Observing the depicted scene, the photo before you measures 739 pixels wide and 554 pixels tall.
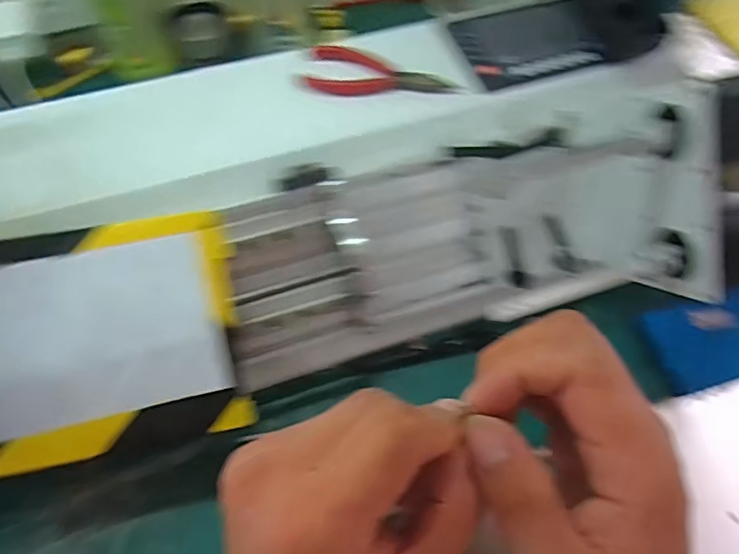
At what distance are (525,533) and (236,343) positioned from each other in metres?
0.257

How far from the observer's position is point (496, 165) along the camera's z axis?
1.346 feet

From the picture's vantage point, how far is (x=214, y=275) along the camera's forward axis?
36.9cm

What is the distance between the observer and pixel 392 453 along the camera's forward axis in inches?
6.87

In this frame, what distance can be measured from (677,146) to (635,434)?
0.763 ft

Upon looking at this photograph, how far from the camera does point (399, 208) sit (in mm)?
415

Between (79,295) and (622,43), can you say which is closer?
(79,295)

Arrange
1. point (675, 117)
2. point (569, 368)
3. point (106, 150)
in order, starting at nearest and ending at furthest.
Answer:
point (569, 368) < point (675, 117) < point (106, 150)

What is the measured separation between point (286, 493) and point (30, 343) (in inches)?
10.11

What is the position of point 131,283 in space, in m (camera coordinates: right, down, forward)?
(-0.155, 0.004, 0.358)

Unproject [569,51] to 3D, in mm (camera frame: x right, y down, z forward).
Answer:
(169, -189, 458)

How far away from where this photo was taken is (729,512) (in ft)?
3.576

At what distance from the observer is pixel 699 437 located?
3.900 feet

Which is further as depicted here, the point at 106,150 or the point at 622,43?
the point at 622,43

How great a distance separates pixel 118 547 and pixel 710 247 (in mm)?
457

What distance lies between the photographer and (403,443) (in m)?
0.176

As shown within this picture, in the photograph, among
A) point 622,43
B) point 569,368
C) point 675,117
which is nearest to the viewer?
point 569,368

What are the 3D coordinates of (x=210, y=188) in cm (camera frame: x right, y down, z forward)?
(-11.9, -6.6, 41.3)

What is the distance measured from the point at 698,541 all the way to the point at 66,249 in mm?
1300

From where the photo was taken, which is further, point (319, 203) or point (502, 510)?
point (319, 203)

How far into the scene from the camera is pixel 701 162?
33.1 centimetres

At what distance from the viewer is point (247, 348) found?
399 mm

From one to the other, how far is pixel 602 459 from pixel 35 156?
0.397 metres
